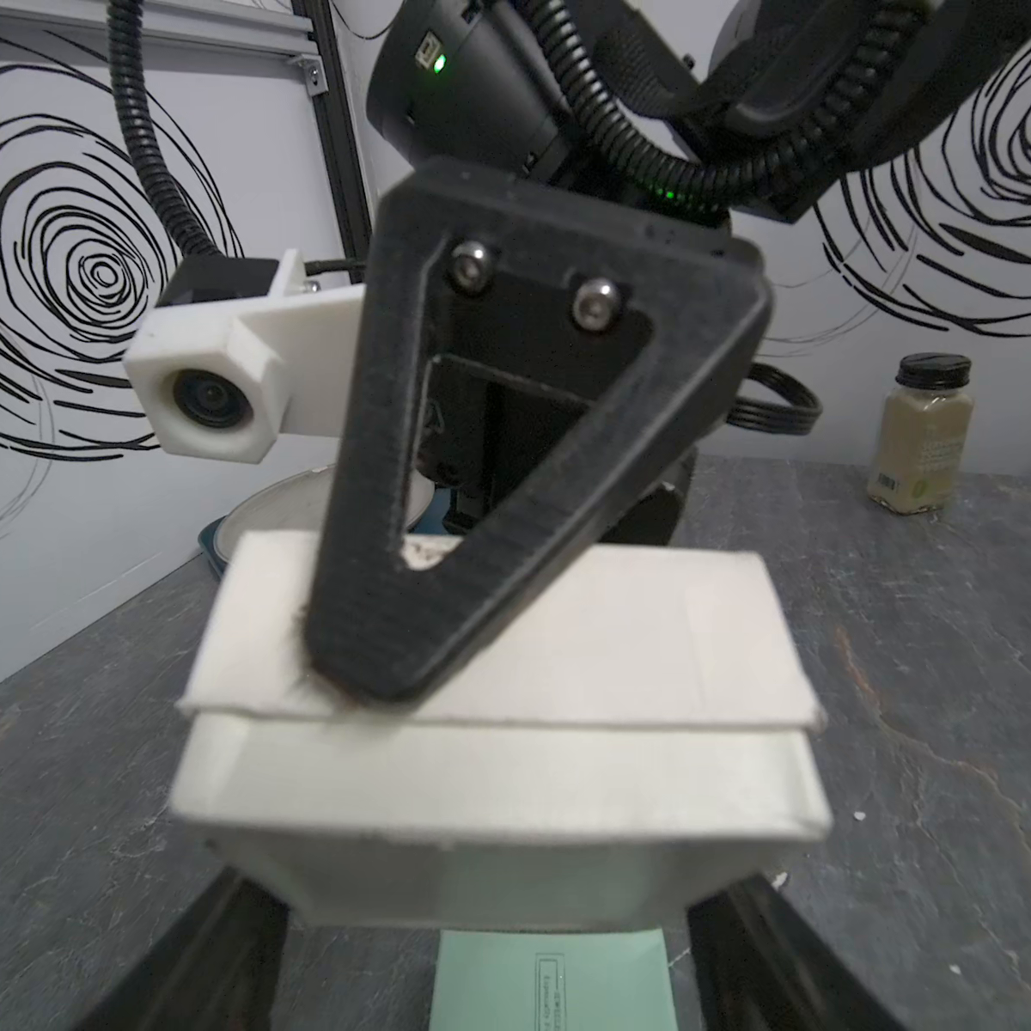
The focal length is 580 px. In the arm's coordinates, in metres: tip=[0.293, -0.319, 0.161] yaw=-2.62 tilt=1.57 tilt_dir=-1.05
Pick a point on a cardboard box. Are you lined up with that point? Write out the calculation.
Cardboard box: at (502, 786)
Spot straight below the gripper: (492, 846)
Gap right in the image ≈ 0.006 m
Gap up in the image ≈ -0.018 m (measured in the arm's xy plane; from this camera angle, the point appears above the landing spot)
Image right, in the arm's axes = (cos(yaw), sin(yaw)) = (cos(-2.62), sin(-2.62)) = (-0.867, -0.498)
Image up, in the arm's axes = (-sin(yaw), cos(yaw)) = (0.498, -0.867)
Move = gap right · image right + gap up · image up = 0.006 · (-0.867, -0.498) + (-0.018) · (0.498, -0.867) = (-0.014, 0.013) m
Target = tip + move = (0.293, -0.319) + (-0.014, 0.013) = (0.279, -0.306) m
Length of the move = √((-0.014)² + 0.013²) = 0.019 m
Lined up (within 0.02 m)? 0.019 < 0.02, so yes
